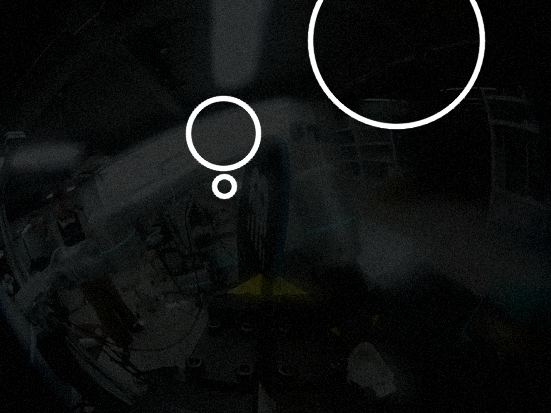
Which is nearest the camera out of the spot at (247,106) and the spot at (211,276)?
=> the spot at (211,276)
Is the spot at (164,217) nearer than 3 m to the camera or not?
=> yes
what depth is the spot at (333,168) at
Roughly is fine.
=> 0.3 m
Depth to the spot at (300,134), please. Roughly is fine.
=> 4.5 m
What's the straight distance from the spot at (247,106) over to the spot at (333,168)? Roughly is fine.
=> 4.7 m
